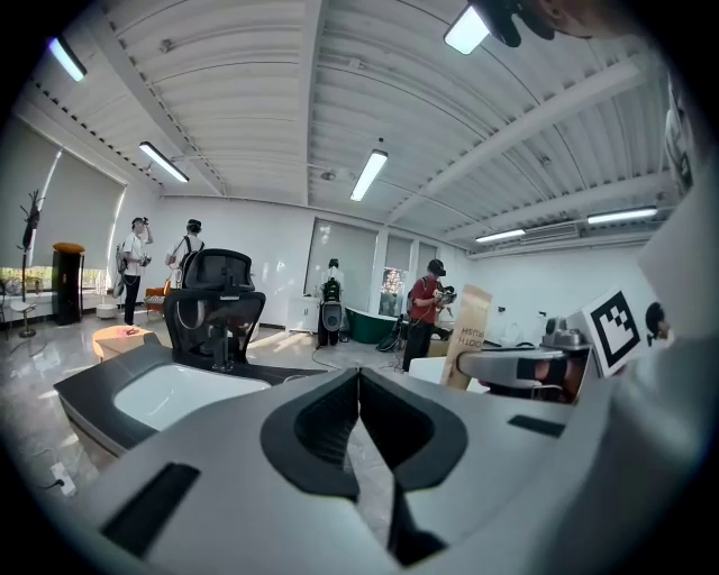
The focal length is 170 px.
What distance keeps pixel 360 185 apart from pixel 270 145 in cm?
143.6

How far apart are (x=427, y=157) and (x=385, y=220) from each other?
6.662ft

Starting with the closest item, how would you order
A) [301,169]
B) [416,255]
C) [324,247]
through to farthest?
[301,169] → [324,247] → [416,255]

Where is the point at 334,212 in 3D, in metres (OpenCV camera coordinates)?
(-0.594, -1.733, 3.726)

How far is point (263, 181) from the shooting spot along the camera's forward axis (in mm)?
2691

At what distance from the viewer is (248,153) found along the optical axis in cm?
190.5

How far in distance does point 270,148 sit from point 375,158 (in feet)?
5.198

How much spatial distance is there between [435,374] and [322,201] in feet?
12.287

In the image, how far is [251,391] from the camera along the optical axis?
1.368 ft

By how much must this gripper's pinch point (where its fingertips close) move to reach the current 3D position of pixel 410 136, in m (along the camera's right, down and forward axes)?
(0.583, -1.812, 1.432)

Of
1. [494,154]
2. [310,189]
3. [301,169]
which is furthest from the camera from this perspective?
[310,189]

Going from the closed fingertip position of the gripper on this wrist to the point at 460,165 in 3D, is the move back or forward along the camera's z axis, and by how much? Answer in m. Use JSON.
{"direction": "forward", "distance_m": 1.598}

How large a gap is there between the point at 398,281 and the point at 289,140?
145.70 inches

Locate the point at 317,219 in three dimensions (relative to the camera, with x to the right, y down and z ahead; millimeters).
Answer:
(-978, -1565, 3694)

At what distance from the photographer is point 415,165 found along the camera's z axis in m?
2.036

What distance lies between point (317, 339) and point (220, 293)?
2.763m

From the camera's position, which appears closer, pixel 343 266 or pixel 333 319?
pixel 333 319

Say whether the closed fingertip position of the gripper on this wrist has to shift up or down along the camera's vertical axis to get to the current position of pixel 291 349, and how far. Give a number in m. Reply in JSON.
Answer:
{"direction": "down", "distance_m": 0.953}

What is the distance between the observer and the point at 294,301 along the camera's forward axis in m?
3.068

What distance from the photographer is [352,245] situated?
3964 millimetres

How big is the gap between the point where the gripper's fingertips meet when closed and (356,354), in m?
2.820

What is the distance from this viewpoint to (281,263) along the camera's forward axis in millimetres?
3390

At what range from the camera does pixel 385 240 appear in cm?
417.0

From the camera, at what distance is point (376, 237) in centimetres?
413.2

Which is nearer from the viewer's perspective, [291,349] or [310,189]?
[291,349]

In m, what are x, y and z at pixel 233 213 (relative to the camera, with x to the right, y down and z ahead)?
(-2.738, -1.589, 2.999)
